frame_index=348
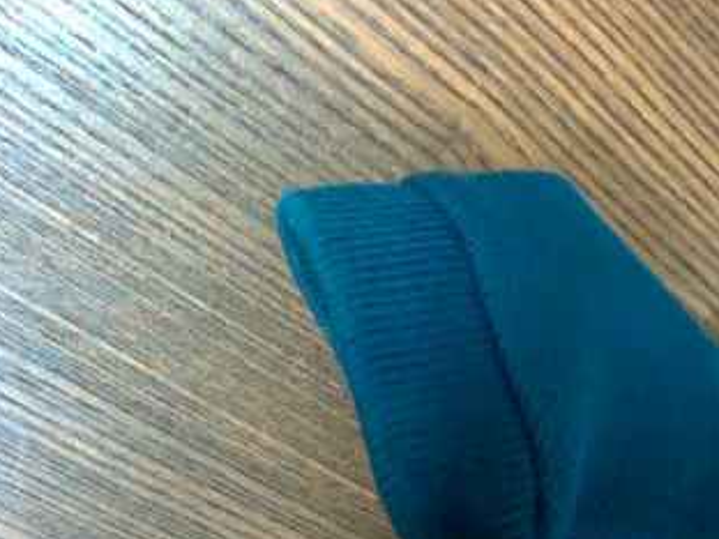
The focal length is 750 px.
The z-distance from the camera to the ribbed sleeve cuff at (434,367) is 10 centimeters.
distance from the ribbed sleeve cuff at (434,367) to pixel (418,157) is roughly 5 centimeters
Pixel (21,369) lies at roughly 14 centimeters from the camera.
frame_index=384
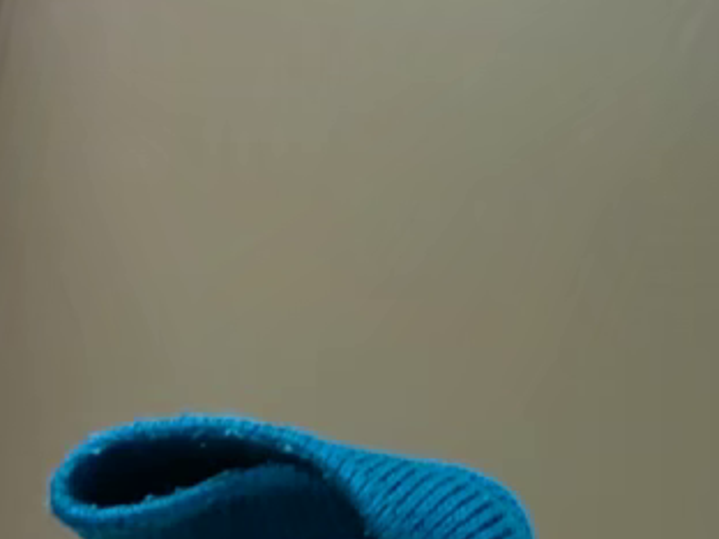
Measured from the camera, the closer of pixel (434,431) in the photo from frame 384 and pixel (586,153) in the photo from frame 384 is pixel (586,153) in the photo from frame 384.
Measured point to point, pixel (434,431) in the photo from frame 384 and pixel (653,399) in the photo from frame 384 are 18 centimeters apart.
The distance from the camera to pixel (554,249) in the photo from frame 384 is 53 centimeters.
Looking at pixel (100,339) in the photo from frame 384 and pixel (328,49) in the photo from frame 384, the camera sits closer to pixel (328,49) in the photo from frame 384.
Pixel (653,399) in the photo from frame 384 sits 52 centimeters from the camera.
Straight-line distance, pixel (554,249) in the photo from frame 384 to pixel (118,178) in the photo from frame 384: 36 centimeters.
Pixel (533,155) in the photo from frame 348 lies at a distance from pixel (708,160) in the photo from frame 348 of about 4 centimeters.
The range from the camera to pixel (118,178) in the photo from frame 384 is 65 centimeters.
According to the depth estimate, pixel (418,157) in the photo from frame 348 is 14 centimeters from the camera.
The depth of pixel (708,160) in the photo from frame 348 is 14 centimeters.
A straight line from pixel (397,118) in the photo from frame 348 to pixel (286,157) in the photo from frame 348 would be 2 centimeters long.
